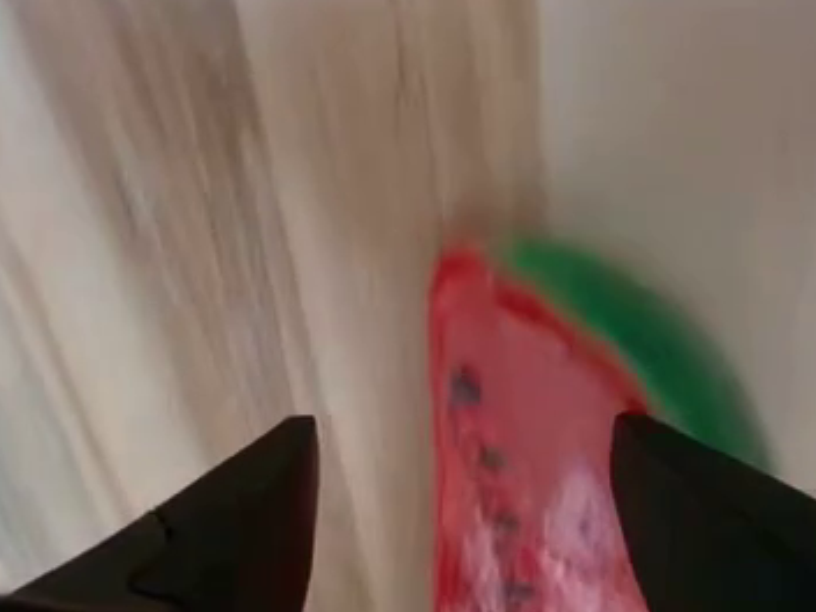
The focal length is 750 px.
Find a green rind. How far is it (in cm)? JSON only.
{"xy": [689, 383], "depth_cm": 14.1}
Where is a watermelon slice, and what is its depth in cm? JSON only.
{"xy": [559, 346], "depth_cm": 13.0}
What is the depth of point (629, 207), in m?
0.12
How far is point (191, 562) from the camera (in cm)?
6.5
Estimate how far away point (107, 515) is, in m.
0.17
